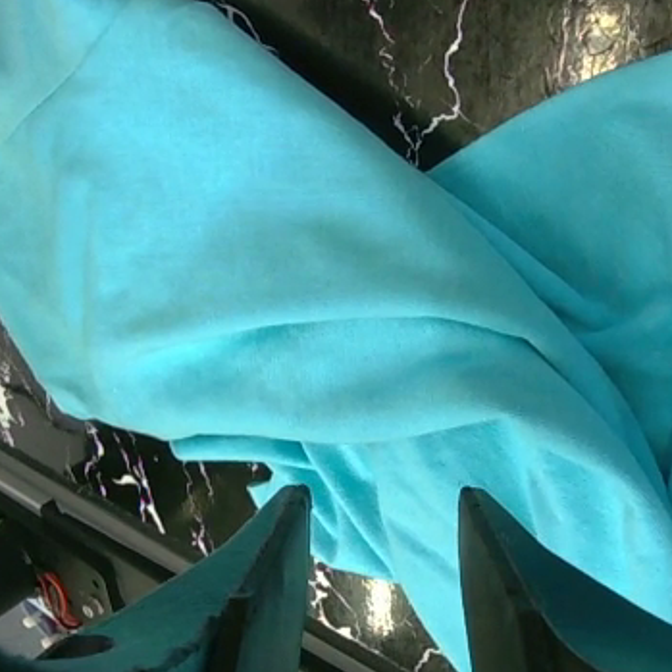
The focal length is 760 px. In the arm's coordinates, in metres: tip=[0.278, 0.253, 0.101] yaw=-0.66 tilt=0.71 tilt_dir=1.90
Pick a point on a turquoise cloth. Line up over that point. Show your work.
Turquoise cloth: at (642, 318)
Spot straight below the gripper: (488, 413)
Offset right in the image ~ 0.021 m
Offset up in the image ~ 0.015 m
Image right, in the arm's axes = (cos(yaw), sin(yaw)) = (cos(-0.66), sin(-0.66)) = (0.790, -0.613)
Image up, in the arm's axes = (-sin(yaw), cos(yaw)) = (0.613, 0.790)
Move = offset right * image right + offset up * image up = 0.021 * (0.790, -0.613) + 0.015 * (0.613, 0.790) = (0.026, -0.001) m
Target = tip + move = (0.278, 0.253) + (0.026, -0.001) = (0.304, 0.252) m
Length of the move = sqrt(0.026**2 + (-0.001)**2) = 0.026 m
Lined up already (within 0.02 m)? 0.026 >= 0.02, so no
